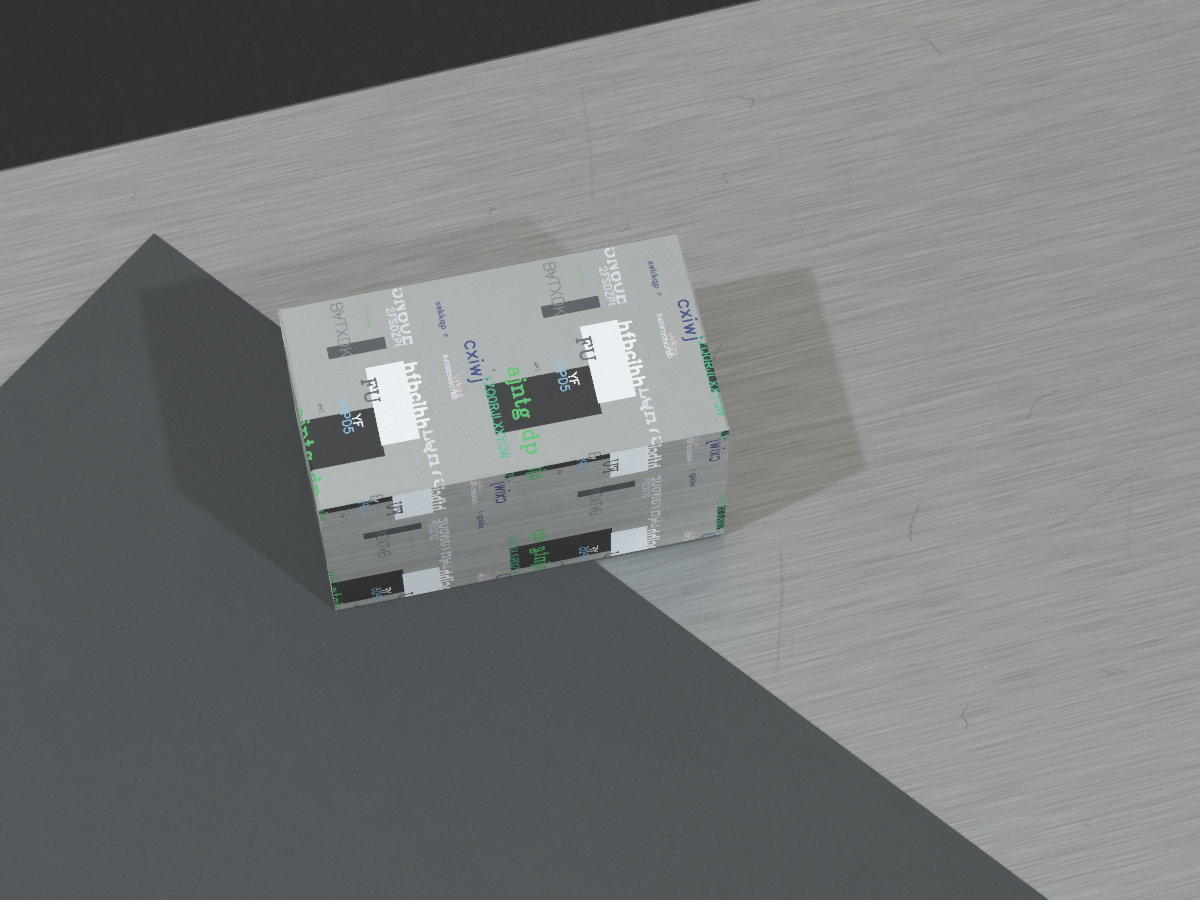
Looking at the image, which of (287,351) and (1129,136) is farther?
(1129,136)

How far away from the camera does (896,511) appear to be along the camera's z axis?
3.865 ft

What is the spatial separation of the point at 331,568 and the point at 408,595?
38 millimetres

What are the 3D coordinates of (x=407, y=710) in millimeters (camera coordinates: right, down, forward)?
(-59, 80, 1148)

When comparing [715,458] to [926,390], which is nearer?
[715,458]

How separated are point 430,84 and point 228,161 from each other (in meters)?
0.07

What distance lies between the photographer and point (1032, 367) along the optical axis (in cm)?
120.0

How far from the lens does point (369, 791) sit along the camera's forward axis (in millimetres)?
1136

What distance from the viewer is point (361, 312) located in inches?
44.30

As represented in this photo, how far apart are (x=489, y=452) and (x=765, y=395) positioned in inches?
5.00

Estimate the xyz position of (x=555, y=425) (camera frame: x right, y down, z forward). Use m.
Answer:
(-0.013, -0.007, 1.108)

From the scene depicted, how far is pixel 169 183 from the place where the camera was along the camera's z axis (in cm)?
123.2

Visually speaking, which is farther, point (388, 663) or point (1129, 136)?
point (1129, 136)

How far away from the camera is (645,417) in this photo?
1.11m

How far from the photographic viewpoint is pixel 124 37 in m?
2.25

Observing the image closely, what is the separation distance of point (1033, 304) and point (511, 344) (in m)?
0.19

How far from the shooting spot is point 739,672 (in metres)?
1.15
